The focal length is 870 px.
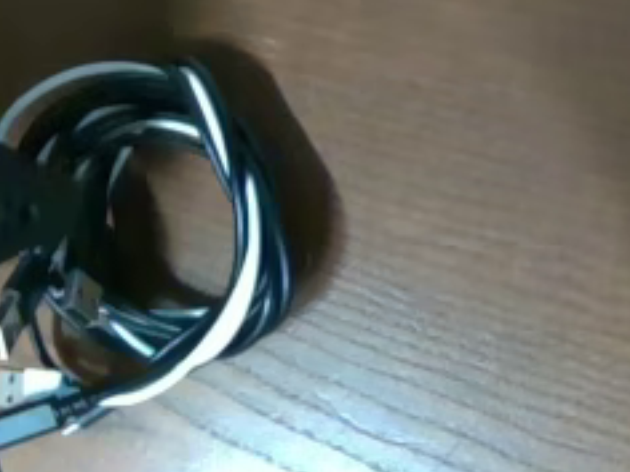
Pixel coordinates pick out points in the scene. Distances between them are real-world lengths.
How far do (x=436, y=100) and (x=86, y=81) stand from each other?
0.362 ft

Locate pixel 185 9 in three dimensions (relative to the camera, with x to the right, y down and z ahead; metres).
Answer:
(-0.042, -0.074, 0.281)

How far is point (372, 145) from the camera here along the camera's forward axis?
0.852ft

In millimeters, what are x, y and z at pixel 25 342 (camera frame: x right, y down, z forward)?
(-95, 35, 290)

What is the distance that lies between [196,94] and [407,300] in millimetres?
86

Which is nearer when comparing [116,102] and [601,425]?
[601,425]

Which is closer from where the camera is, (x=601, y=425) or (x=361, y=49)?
(x=601, y=425)

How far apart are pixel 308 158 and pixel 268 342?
0.06 meters

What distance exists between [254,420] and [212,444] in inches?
0.63

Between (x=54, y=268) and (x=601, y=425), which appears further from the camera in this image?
(x=54, y=268)

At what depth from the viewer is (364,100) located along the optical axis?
261 millimetres

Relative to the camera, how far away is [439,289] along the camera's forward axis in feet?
0.82

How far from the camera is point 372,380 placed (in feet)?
0.84

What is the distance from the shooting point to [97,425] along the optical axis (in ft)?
0.93

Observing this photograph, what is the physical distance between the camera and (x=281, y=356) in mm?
265

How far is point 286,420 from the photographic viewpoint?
26.3 cm

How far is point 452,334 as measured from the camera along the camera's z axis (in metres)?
0.25

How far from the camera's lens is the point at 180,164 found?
279 mm

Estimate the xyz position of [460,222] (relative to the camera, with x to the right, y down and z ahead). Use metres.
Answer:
(0.042, -0.004, 0.250)

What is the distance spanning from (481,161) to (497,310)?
0.04 metres

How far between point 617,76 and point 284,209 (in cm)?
10.5
